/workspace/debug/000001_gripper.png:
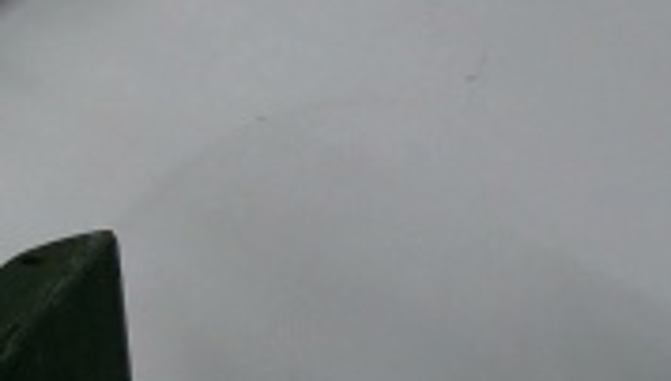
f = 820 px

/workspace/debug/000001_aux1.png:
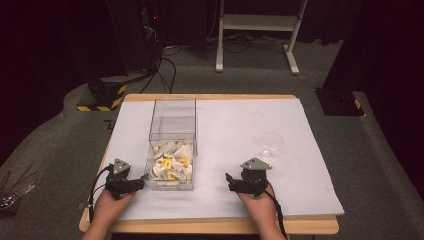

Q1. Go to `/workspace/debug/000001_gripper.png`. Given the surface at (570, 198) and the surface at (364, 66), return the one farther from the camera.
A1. the surface at (364, 66)

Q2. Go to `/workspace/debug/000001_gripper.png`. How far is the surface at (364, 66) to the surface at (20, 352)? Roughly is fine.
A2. 12 cm

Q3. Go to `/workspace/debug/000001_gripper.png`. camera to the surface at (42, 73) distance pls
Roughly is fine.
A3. 19 cm

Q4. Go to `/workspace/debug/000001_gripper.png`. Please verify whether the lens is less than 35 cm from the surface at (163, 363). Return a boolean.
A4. true

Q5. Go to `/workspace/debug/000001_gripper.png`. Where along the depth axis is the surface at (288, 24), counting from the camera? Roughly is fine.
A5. 20 cm

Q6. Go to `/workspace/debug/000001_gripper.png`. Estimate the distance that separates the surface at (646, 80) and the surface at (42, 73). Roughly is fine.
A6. 13 cm

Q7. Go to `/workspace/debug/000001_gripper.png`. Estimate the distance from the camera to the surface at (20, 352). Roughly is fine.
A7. 7 cm

